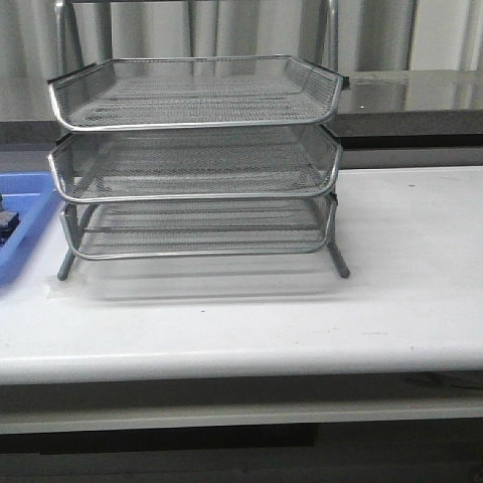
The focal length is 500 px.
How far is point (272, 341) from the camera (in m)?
0.404
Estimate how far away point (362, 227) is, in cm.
60.8
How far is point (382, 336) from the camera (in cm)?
40.8
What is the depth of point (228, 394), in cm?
58.6
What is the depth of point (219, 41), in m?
1.336
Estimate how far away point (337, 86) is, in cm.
45.3
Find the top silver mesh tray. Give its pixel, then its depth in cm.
(186, 82), 71.5 cm
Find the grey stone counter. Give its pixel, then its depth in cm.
(395, 104), 140.6 cm
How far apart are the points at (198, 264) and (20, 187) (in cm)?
35.8
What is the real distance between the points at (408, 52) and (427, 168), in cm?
68.5
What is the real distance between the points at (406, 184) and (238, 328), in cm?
46.5
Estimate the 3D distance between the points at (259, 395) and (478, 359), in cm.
26.4
